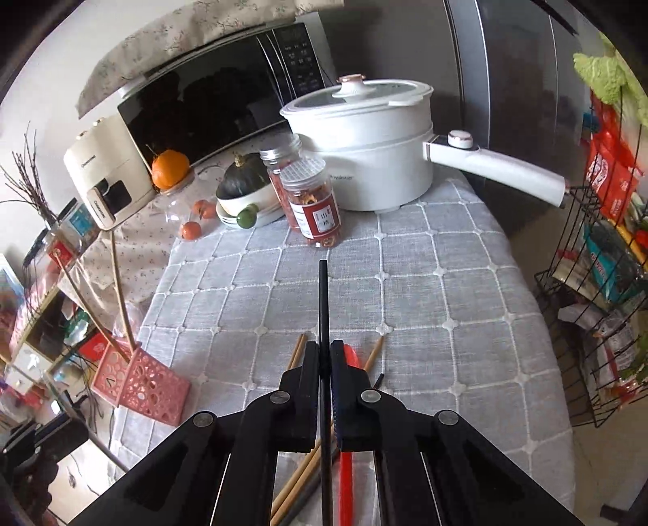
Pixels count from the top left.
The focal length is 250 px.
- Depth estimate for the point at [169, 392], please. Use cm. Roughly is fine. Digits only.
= 23
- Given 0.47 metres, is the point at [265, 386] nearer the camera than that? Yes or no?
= yes
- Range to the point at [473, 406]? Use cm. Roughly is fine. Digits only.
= 18
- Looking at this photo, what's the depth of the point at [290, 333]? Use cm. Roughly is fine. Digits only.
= 28
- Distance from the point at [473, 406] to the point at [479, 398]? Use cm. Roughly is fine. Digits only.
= 1
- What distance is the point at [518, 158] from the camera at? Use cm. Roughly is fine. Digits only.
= 39
